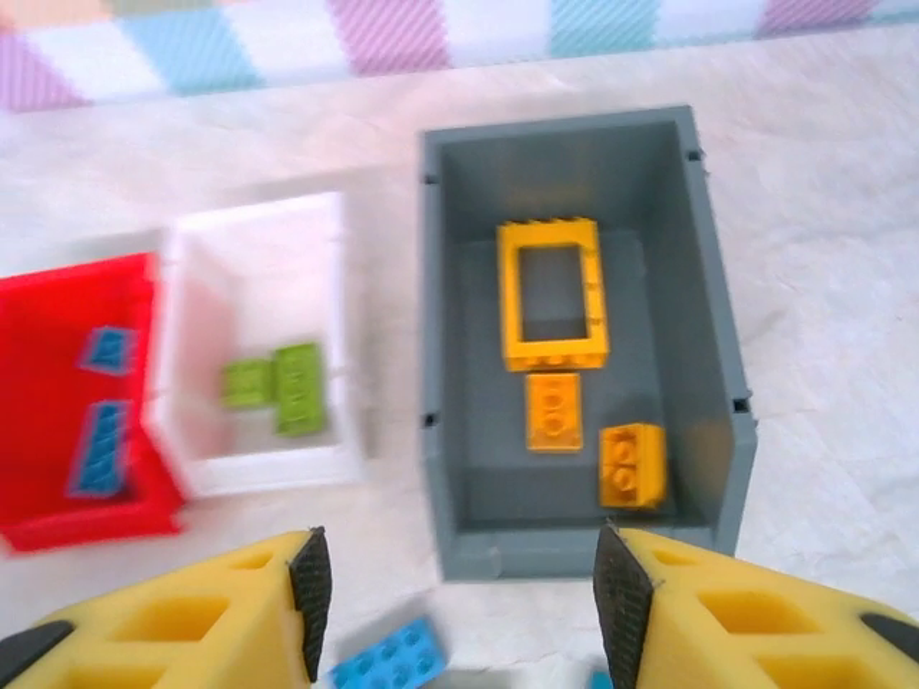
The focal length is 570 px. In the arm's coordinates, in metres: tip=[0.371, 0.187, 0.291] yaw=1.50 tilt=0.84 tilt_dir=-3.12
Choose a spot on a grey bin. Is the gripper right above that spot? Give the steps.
Grey bin: pixel (440, 359)
Where the gripper would land: (505, 567)
Gap right in the picture ≈ -0.026 m
Gap up in the picture ≈ 0.096 m
Picture right, in the arm's axes = (cos(yaw), sin(yaw)) = (cos(1.50), sin(1.50)) = (0.071, 0.997)
Picture up, in the arm's axes = (-sin(yaw), cos(yaw)) = (-0.997, 0.071)
Move = gap right * picture right + gap up * picture up = -0.026 * (0.071, 0.997) + 0.096 * (-0.997, 0.071) = (-0.098, -0.019) m
New position = tip + move = (0.371, 0.187) + (-0.098, -0.019) = (0.273, 0.168) m
Distance to move = sqrt((-0.098)^2 + (-0.019)^2) = 0.100 m
Lined up (within 0.02 m)? 0.100 >= 0.02, so no
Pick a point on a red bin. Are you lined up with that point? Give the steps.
Red bin: pixel (86, 524)
Where the gripper would land: (505, 567)
Gap right in the picture ≈ -0.260 m
Gap up in the picture ≈ 0.026 m
Picture right, in the arm's axes = (cos(yaw), sin(yaw)) = (cos(1.50), sin(1.50)) = (0.071, 0.997)
Picture up, in the arm's axes = (-sin(yaw), cos(yaw)) = (-0.997, 0.071)
Move = gap right * picture right + gap up * picture up = -0.260 * (0.071, 0.997) + 0.026 * (-0.997, 0.071) = (-0.044, -0.257) m
New position = tip + move = (0.371, 0.187) + (-0.044, -0.257) = (0.327, -0.070) m
Distance to move = sqrt((-0.044)^2 + (-0.257)^2) = 0.261 m
Lined up (within 0.02 m)? 0.261 >= 0.02, so no
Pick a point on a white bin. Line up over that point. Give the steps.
White bin: pixel (259, 467)
Where the gripper would land: (505, 567)
Gap right in the picture ≈ -0.150 m
Gap up in the picture ≈ 0.059 m
Picture right, in the arm's axes = (cos(yaw), sin(yaw)) = (cos(1.50), sin(1.50)) = (0.071, 0.997)
Picture up, in the arm's axes = (-sin(yaw), cos(yaw)) = (-0.997, 0.071)
Move = gap right * picture right + gap up * picture up = -0.150 * (0.071, 0.997) + 0.059 * (-0.997, 0.071) = (-0.069, -0.145) m
New position = tip + move = (0.371, 0.187) + (-0.069, -0.145) = (0.302, 0.042) m
Distance to move = sqrt((-0.069)^2 + (-0.145)^2) = 0.161 m
Already lined up (within 0.02 m)? 0.161 >= 0.02, so no
